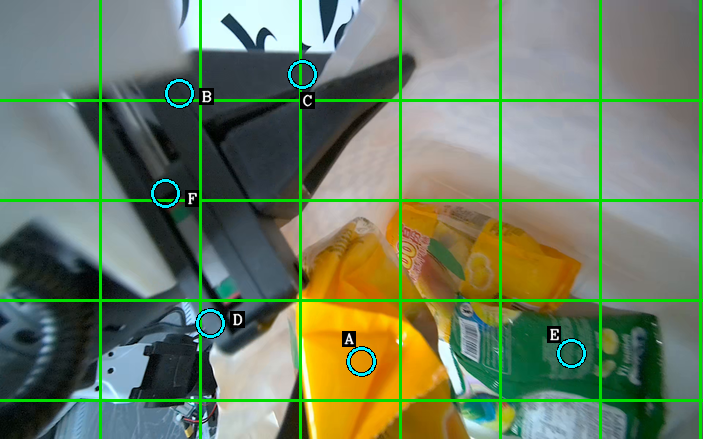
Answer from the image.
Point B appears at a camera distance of 6.7 cm.
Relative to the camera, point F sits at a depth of 6.6 cm.
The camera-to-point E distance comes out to 18.7 cm.
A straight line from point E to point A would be 22.3 cm long.
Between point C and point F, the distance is 5.2 cm.
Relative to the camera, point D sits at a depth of 6.8 cm.
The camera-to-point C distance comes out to 7.8 cm.
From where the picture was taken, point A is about 5.9 cm away.
